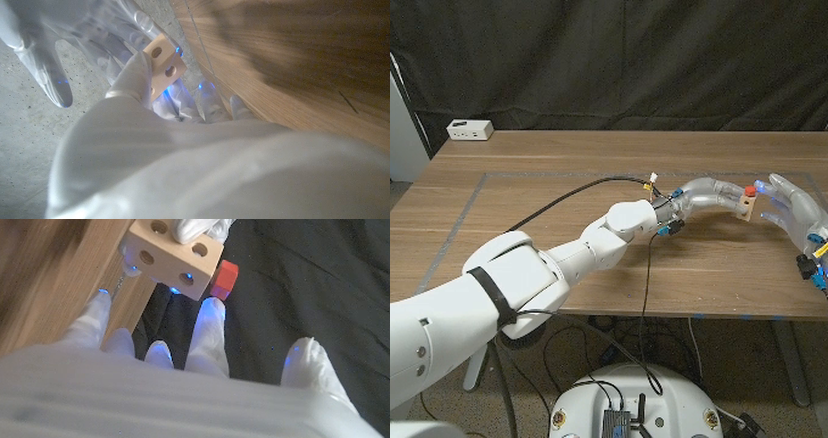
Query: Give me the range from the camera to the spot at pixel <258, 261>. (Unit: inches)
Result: ~28.8 inches
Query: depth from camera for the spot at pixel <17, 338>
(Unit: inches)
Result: ~10.6 inches
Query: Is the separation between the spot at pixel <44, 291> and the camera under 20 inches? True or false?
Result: true
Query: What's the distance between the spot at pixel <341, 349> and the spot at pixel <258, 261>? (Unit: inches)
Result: ~12.7 inches
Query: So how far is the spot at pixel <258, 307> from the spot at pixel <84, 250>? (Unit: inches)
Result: ~20.6 inches
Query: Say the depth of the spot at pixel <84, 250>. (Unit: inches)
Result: ~12.2 inches
